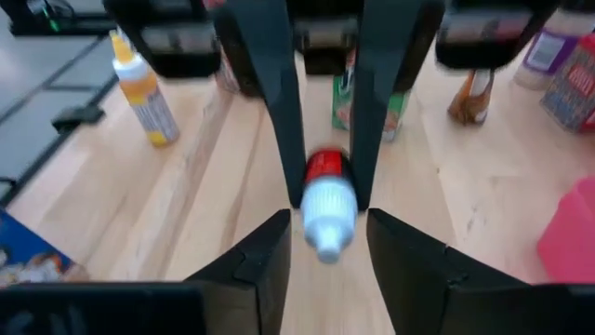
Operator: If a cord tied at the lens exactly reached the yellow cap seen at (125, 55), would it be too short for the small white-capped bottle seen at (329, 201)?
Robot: no
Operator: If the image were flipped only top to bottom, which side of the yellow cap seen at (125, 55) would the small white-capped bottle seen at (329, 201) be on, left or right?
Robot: right
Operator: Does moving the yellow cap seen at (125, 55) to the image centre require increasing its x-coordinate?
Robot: yes
